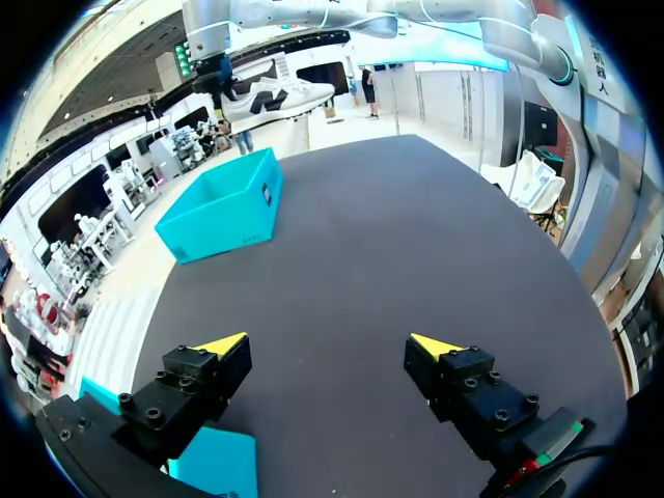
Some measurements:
Query: Camera-to-surface at x=217, y=230 range? No need to be exact.
Result: 0.5 meters
Query: Does the surface at x=377, y=90 sit beyond the 2.3 meters mark from the camera?
Result: Yes
Query: What's the depth of the surface at x=153, y=274 in this frame? No need to be exact.
Result: 2.0 meters
